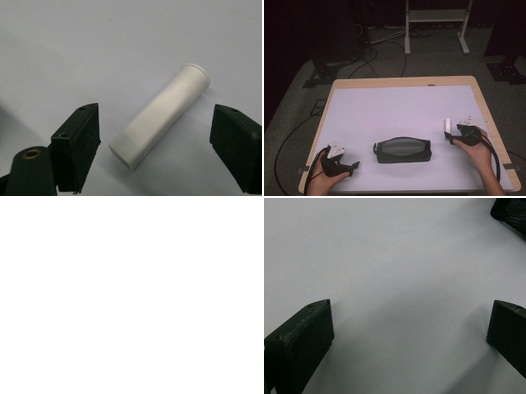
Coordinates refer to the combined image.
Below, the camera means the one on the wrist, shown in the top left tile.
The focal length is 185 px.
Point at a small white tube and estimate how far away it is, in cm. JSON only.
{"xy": [162, 113], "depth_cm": 12.5}
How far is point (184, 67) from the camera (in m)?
0.149
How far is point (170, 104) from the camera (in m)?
0.128
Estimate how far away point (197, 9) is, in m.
0.230
